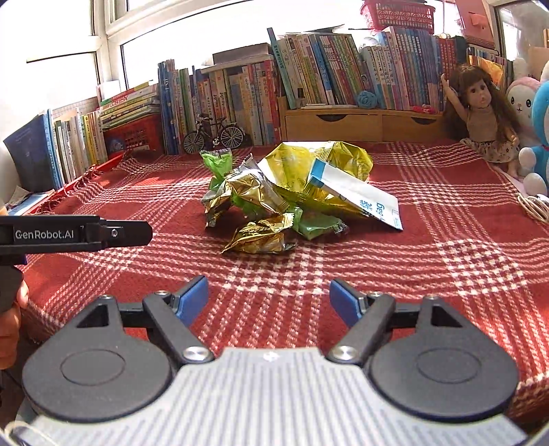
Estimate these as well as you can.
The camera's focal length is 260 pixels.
<question>Need the closer of the point at (322, 318) and the bigger yellow bag to the camera.</question>
<answer>Pretty sure it's the point at (322, 318).</answer>
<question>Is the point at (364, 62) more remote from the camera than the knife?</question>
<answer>I don't see any knife in this image.</answer>
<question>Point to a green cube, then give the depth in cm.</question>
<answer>I can't answer that: there isn't a green cube in the photo.</answer>
<question>Of the point at (242, 291) and the point at (439, 203), which one is farther from the camera?</question>
<answer>The point at (439, 203) is deeper.</answer>
